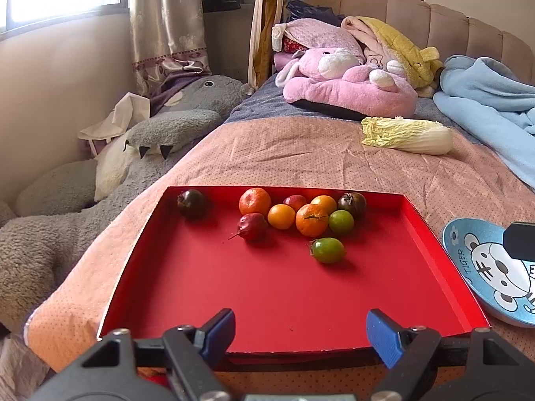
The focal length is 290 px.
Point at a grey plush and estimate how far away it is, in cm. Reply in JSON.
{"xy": [62, 191], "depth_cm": 74.0}
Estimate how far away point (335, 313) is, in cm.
27.1
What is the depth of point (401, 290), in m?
0.299
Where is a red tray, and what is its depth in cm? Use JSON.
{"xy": [299, 307], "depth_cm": 27.3}
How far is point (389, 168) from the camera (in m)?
0.525
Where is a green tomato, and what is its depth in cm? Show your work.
Location: (328, 250)
Edge pixels: (310, 250), (345, 250)
Apparent size = 345 − 310 = 35 px
Real size ≈ 3.8 cm
Distance = focal length × real size / apparent size = 290 × 3.8 / 35 = 31.5 cm
